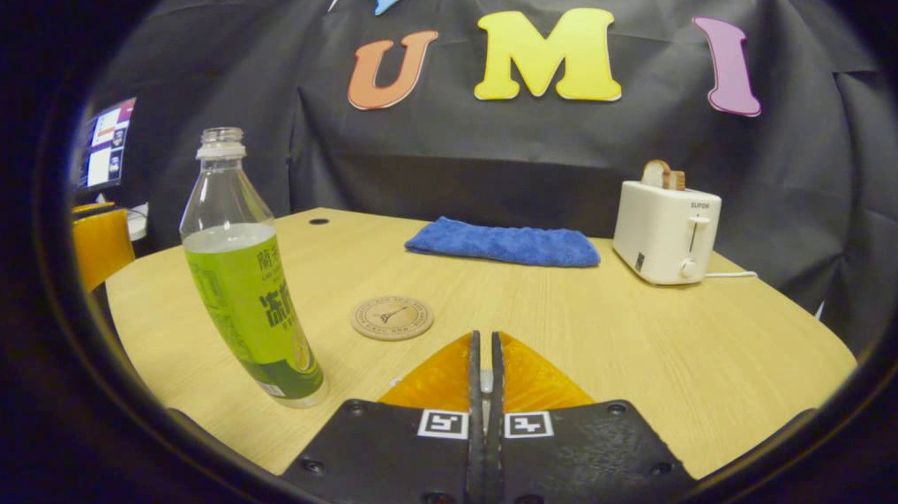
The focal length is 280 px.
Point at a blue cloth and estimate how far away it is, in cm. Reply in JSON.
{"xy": [501, 243], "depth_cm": 52.4}
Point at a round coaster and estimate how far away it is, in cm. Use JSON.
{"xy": [392, 318], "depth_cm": 26.5}
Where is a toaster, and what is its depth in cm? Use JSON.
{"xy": [666, 231], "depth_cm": 36.1}
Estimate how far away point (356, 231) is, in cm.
60.1
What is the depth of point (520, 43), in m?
0.612
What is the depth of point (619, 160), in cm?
57.1
